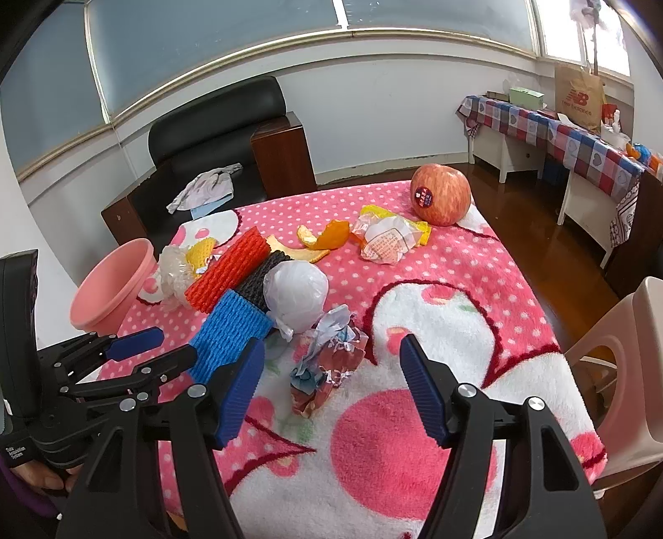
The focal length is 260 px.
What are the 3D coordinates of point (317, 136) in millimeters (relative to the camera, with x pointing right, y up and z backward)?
(-83, 814, -1426)

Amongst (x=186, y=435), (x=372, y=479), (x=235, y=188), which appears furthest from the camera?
(x=235, y=188)

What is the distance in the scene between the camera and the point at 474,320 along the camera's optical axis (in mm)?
200

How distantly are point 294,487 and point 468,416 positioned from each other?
0.138 meters

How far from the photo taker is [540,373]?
0.456ft

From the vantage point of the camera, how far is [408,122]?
1.412 meters

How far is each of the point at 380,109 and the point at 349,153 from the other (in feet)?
1.162

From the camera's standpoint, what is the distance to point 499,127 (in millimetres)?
1106

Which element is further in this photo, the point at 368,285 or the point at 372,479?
the point at 368,285

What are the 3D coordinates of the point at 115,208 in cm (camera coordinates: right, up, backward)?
(-86.1, 24.6, -73.4)

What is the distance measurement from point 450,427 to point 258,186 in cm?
96.1

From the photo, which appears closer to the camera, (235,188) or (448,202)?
(448,202)

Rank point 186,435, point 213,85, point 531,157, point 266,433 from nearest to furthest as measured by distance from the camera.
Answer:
point 186,435, point 266,433, point 213,85, point 531,157

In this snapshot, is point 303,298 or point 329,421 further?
point 303,298

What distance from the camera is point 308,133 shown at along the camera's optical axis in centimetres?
140.1

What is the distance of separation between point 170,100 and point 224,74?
36.0 centimetres

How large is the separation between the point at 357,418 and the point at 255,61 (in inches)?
61.85

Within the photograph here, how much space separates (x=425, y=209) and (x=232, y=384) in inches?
11.25

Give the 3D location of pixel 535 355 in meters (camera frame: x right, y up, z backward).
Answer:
(0.167, -0.069, -0.152)

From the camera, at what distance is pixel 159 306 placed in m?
0.294

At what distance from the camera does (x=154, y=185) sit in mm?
928

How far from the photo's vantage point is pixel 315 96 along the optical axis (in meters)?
1.249

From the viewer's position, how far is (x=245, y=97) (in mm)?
1053
